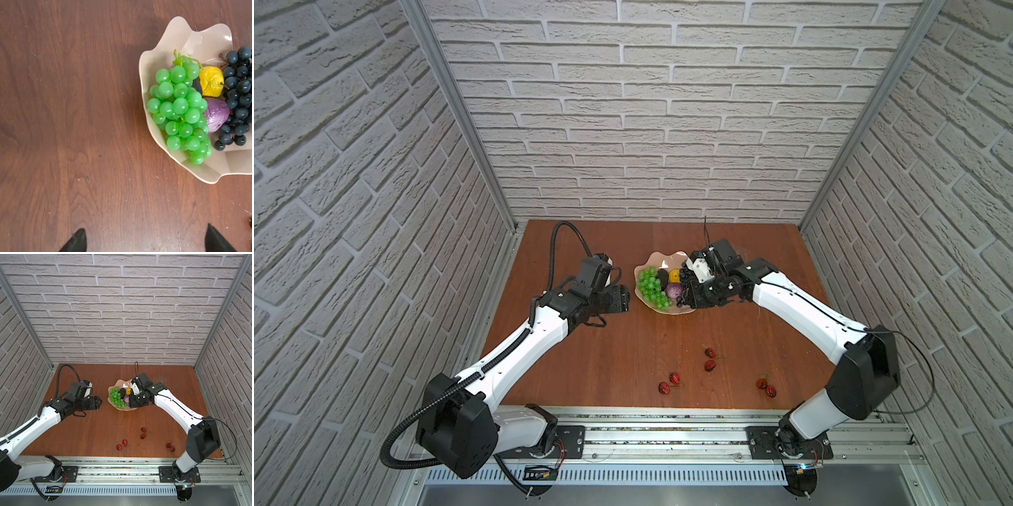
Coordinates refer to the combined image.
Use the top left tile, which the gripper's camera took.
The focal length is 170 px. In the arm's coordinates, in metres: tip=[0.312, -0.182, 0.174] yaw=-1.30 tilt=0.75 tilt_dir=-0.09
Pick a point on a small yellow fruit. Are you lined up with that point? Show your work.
Small yellow fruit: at (211, 80)
Spot straight below the gripper: (111, 202)
Gap right in the image ≈ 0.150 m
Gap up in the image ≈ 0.177 m
Image right, in the arm's axes = (cos(yaw), sin(yaw)) = (cos(-1.30), sin(-1.30)) = (0.267, -0.964)
Image up, in the arm's axes = (-sin(yaw), cos(yaw)) = (0.964, 0.267)
Move = gap right * image right + gap up * image up = 0.150 * (0.267, -0.964) + 0.177 * (0.964, 0.267) = (0.211, -0.097) m
Goal = tip + move = (0.312, -0.182) + (0.211, -0.097) = (0.523, -0.279) m
Distance to move = sqrt(0.211^2 + (-0.097)^2) = 0.232 m
Lined up (within 0.02 m)? 0.232 >= 0.02, so no
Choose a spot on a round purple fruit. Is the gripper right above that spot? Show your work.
Round purple fruit: at (216, 115)
Spot straight below the gripper: (111, 202)
Gap right in the image ≈ 0.153 m
Gap up in the image ≈ 0.121 m
Image right, in the arm's axes = (cos(yaw), sin(yaw)) = (cos(-1.30), sin(-1.30)) = (0.267, -0.964)
Image up, in the arm's axes = (-sin(yaw), cos(yaw)) = (0.964, 0.267)
Move = gap right * image right + gap up * image up = 0.153 * (0.267, -0.964) + 0.121 * (0.964, 0.267) = (0.157, -0.115) m
Goal = tip + move = (0.312, -0.182) + (0.157, -0.115) = (0.469, -0.297) m
Distance to move = sqrt(0.157^2 + (-0.115)^2) = 0.195 m
Lined up (within 0.02 m)? 0.195 >= 0.02, so no
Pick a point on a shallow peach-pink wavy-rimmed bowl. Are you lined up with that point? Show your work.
Shallow peach-pink wavy-rimmed bowl: at (245, 162)
Spot straight below the gripper: (111, 202)
Gap right in the image ≈ 0.202 m
Gap up in the image ≈ 0.052 m
Image right, in the arm's axes = (cos(yaw), sin(yaw)) = (cos(-1.30), sin(-1.30)) = (0.267, -0.964)
Image up, in the arm's axes = (-sin(yaw), cos(yaw)) = (0.964, 0.267)
Move = gap right * image right + gap up * image up = 0.202 * (0.267, -0.964) + 0.052 * (0.964, 0.267) = (0.104, -0.181) m
Goal = tip + move = (0.312, -0.182) + (0.104, -0.181) = (0.416, -0.363) m
Distance to move = sqrt(0.104^2 + (-0.181)^2) = 0.209 m
Lined up (within 0.02 m)? 0.209 >= 0.02, so no
